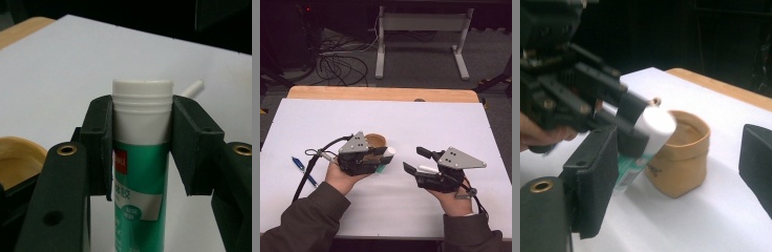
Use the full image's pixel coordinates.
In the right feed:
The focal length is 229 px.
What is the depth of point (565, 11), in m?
0.178
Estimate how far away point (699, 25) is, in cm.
146.7
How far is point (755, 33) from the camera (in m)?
1.403
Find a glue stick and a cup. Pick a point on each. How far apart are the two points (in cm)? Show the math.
Glue stick: pixel (658, 125), depth ~ 16.1 cm
Cup: pixel (682, 152), depth ~ 23.1 cm
Gap across the image ~ 3.7 cm
Depth gap = 23.1 - 16.1 = 7.0 cm
Straight-line distance = sqrt(gap across the image**2 + depth gap**2) = sqrt(3.7**2 + 7.0**2) = 7.9 cm
